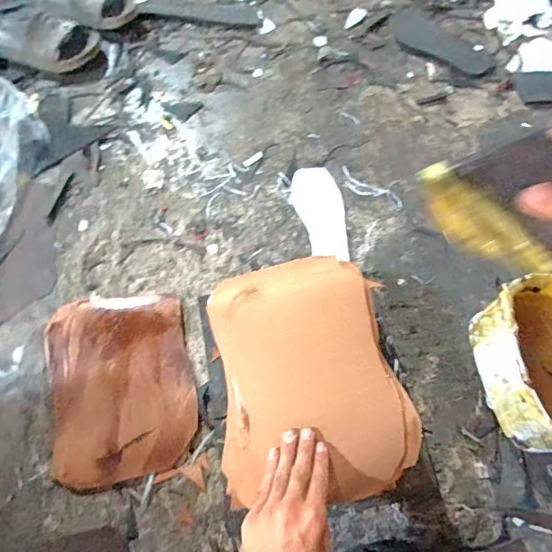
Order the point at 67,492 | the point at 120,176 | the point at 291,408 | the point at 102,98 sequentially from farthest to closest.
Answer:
1. the point at 102,98
2. the point at 120,176
3. the point at 67,492
4. the point at 291,408

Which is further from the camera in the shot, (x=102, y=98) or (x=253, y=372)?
(x=102, y=98)

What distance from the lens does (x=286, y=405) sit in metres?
0.492

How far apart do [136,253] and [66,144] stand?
0.911 feet

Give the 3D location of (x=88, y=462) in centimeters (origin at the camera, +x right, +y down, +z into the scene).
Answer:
(-25.4, 25.2, 58.8)

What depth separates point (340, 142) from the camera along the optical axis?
2.699ft

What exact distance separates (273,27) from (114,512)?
3.215ft

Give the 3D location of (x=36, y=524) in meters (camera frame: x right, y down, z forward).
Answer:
(-0.310, 0.322, 0.563)

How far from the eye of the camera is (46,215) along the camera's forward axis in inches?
29.87

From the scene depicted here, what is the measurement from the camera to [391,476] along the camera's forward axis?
0.465m

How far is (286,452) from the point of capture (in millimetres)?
449

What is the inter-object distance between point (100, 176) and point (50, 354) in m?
0.338

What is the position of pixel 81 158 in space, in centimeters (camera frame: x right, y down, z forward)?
(-36.4, -22.1, 81.5)

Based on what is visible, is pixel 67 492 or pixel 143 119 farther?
pixel 143 119

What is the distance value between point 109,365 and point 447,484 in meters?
0.494

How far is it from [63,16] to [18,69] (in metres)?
0.151

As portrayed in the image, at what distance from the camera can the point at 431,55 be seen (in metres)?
0.924

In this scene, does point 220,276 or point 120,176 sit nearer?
point 220,276

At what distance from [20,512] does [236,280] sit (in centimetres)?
41.8

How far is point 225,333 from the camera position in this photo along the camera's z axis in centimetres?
51.8

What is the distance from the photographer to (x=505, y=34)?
3.080 feet

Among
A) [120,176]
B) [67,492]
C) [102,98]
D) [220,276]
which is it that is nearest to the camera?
[67,492]

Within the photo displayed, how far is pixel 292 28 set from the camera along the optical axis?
3.187 feet
